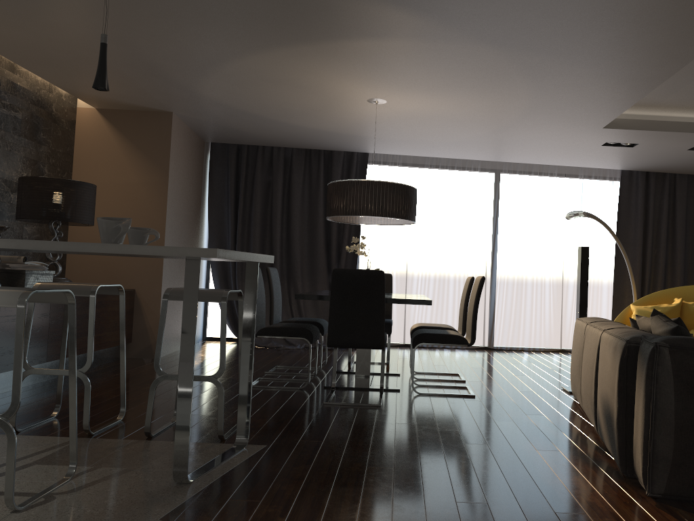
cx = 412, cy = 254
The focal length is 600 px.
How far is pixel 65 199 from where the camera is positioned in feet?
16.4

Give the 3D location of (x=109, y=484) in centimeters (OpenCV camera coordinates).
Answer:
(-126, 95, 247)

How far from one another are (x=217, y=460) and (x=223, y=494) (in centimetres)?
44

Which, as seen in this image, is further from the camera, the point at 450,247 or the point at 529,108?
the point at 450,247

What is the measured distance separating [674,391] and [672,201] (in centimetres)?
635

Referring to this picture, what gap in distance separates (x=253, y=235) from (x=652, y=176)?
5.37m

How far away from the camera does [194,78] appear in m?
4.97

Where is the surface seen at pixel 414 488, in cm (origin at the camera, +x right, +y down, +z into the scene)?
(1, 102, 260)

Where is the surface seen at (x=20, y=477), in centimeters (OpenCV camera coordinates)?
(-165, 94, 251)

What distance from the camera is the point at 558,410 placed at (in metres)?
4.37

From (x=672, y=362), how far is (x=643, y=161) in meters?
5.34

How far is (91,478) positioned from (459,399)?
2.70m

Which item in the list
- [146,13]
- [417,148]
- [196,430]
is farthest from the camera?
[417,148]

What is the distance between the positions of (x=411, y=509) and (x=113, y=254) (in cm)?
177

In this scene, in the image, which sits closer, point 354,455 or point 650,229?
point 354,455

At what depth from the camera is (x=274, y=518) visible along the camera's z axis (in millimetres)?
2208

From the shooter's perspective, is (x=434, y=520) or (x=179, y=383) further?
(x=179, y=383)

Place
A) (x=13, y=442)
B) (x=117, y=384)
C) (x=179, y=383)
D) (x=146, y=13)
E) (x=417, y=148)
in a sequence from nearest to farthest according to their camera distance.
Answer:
(x=13, y=442), (x=179, y=383), (x=146, y=13), (x=117, y=384), (x=417, y=148)

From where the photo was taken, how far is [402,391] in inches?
190

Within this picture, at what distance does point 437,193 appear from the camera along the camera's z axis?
26.8 ft

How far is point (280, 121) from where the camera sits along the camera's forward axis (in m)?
6.26

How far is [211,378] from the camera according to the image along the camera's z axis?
317 centimetres

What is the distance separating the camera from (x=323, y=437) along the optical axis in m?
3.34
